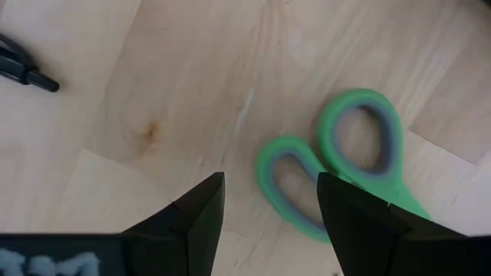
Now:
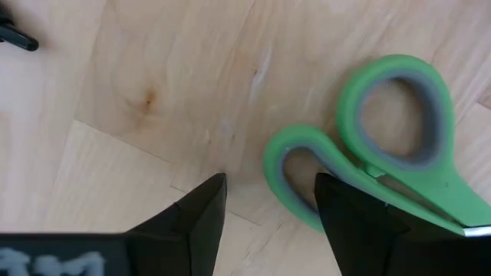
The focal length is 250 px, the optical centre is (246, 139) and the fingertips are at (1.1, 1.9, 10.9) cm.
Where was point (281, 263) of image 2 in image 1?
[268, 270]
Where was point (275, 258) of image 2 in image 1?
[262, 266]
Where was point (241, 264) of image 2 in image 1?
[231, 272]
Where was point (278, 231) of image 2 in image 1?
[261, 241]
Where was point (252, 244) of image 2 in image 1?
[240, 254]
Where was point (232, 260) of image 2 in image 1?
[224, 267]
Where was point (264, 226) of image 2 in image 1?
[249, 237]
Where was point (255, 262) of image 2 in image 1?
[243, 270]
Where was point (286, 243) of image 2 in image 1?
[269, 252]
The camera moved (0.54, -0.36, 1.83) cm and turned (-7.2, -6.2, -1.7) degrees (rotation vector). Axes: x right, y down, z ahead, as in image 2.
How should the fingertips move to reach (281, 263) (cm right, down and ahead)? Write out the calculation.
Same point in image 1: (268, 270)
Lens distortion: small
Without the rotation = (268, 270) rotated by (7.2, 6.2, 1.7) degrees = (290, 235)
Disparity in y = 235 - 263 = -28 px
Pixels from centre = 235 - 139 = 96 px
Depth = (focal length * move down - pixels from centre * move ahead) / disparity = (250 * (-0.36) - 96 * 1.83) / (-28) = (-90 - 175.68) / (-28) = -265.68 / (-28) = 9.5 cm
Right of the camera = (x - centre x) * depth / focal length = (281 - 246) * 9.5 / 250 = 1.3 cm
Down from the camera = (y - centre y) * depth / focal length = (263 - 139) * 9.5 / 250 = 4.7 cm
Offset = (right, down, depth) - fingertips = (1.3, 4.7, 9.5) - (1.1, 1.9, 10.9) = (0.2, 2.8, -1.4) cm
Is that point where the fingertips would close? no
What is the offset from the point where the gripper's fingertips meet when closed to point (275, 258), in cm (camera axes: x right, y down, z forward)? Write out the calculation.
Same point in image 1: (262, 266)
Lens distortion: small
Without the rotation = (262, 266) rotated by (7.2, 6.2, 1.7) degrees = (285, 231)
Disparity in y = 231 - 258 = -27 px
Pixels from centre = 231 - 139 = 92 px
Depth = (focal length * move down - pixels from centre * move ahead) / disparity = (250 * (-0.36) - 92 * 1.83) / (-27) = (-90 - 168.36) / (-27) = -258.36 / (-27) = 9.6 cm
Right of the camera = (x - centre x) * depth / focal length = (275 - 246) * 9.6 / 250 = 1.1 cm
Down from the camera = (y - centre y) * depth / focal length = (258 - 139) * 9.6 / 250 = 4.6 cm
Offset = (right, down, depth) - fingertips = (1.1, 4.6, 9.6) - (1.1, 1.9, 10.9) = (0.0, 2.7, -1.3) cm
Is that point where the fingertips would close? no
